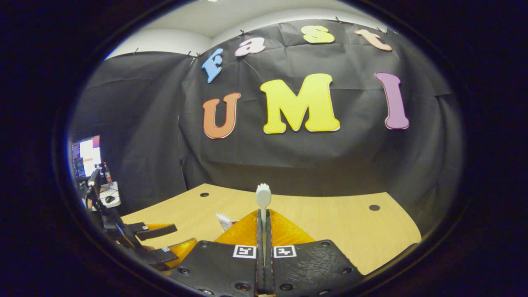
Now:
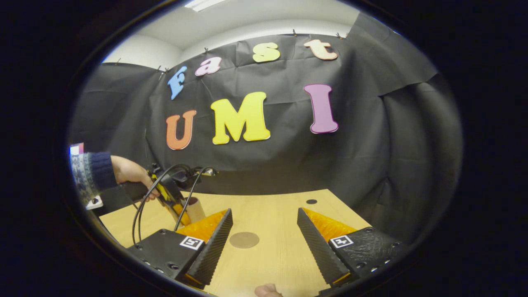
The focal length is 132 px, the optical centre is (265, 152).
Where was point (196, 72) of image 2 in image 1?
[236, 53]
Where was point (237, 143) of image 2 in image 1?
[296, 134]
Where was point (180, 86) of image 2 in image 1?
[218, 68]
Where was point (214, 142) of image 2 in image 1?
[266, 130]
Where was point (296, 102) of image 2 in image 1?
[367, 90]
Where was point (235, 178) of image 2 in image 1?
[291, 176]
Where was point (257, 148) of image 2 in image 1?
[322, 141]
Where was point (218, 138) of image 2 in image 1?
[272, 126]
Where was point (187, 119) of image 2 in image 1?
[229, 103]
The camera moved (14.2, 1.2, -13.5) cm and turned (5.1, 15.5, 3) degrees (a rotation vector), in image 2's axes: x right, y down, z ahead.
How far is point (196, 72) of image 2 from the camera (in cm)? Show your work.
Same point in image 1: (236, 53)
Lens distortion: too large to triangulate
Estimated depth ≈ 82.5 cm
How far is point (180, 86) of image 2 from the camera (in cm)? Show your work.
Same point in image 1: (218, 68)
Lens distortion: too large to triangulate
Estimated depth ≈ 84.8 cm
